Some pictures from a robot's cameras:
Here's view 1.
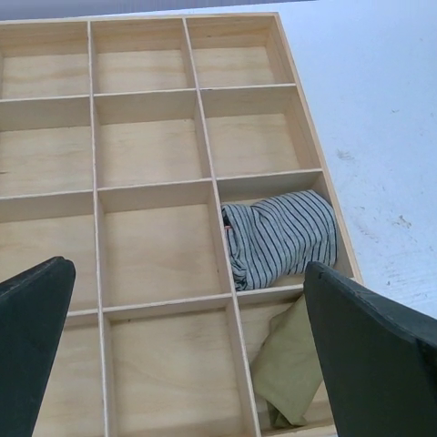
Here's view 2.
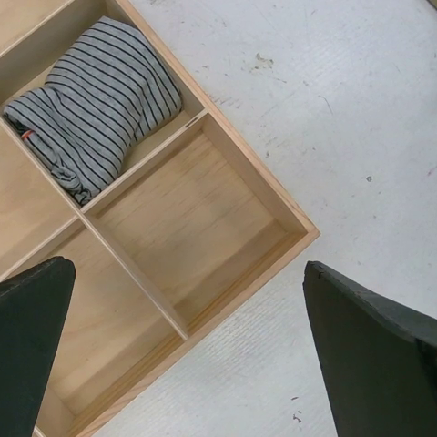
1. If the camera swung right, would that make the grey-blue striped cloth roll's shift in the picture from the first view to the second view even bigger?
Yes.
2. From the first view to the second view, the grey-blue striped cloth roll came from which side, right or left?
Right.
